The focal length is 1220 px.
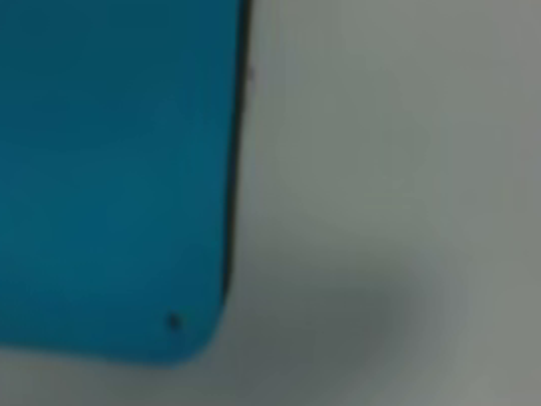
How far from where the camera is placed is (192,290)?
0.173 meters

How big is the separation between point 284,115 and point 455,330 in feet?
0.128

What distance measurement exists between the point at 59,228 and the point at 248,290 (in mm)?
28

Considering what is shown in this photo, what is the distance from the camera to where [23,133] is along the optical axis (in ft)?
0.554

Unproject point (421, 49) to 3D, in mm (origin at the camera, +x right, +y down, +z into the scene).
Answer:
(20, -20, 162)

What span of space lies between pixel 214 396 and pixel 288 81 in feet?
0.162

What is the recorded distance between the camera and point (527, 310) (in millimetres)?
170

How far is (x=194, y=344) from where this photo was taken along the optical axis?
176mm

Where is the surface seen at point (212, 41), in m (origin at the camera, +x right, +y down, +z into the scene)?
(-0.008, -0.022, 0.162)

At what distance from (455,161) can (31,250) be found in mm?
61

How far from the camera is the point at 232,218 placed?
0.567 ft

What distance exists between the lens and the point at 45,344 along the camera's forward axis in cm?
17.9

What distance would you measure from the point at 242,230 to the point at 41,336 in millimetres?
34

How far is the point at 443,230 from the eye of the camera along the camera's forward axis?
0.553 feet

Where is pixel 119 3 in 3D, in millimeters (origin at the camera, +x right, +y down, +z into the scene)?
(-20, -27, 162)

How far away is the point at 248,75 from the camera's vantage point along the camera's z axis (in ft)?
0.545

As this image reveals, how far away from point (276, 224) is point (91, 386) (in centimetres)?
3.9

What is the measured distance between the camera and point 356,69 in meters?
0.164
